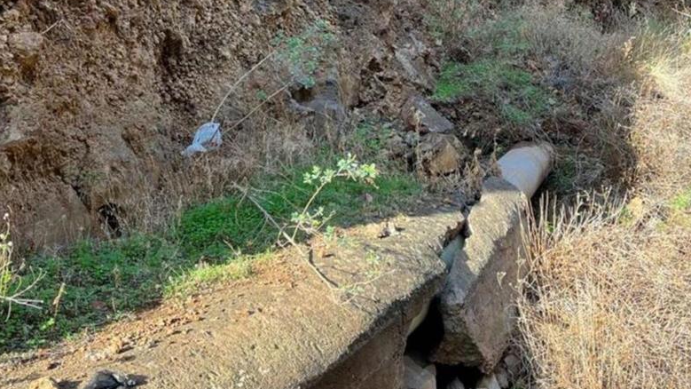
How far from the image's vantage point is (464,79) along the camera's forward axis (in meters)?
6.69

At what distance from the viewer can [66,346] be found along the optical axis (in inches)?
96.2

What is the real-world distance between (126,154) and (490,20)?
17.4ft

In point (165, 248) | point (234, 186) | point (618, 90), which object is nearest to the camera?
point (165, 248)

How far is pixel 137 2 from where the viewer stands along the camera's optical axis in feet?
14.1

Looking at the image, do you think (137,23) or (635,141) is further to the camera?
(635,141)

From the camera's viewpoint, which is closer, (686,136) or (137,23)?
(137,23)

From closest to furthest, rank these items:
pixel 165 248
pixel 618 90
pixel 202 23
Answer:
pixel 165 248 < pixel 202 23 < pixel 618 90

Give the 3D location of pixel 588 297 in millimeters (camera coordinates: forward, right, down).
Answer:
(3486, 1280, 544)

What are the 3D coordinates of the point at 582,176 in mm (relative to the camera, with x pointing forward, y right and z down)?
(5567, 1992, -153)

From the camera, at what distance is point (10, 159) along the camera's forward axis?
11.2ft

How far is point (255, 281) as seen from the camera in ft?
9.98

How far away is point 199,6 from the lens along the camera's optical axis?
4876 millimetres

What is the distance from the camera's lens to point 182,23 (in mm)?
4707

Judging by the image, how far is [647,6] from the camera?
10617 mm

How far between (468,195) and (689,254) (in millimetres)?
1377

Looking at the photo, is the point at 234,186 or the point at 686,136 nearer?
the point at 234,186

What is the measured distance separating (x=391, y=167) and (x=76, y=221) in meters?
2.09

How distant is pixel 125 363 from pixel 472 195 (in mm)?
2697

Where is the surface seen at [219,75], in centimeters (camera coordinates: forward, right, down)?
(496, -94, -89)

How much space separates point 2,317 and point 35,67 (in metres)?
1.55

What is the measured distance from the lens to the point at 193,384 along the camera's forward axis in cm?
224

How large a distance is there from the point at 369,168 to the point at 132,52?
6.47ft
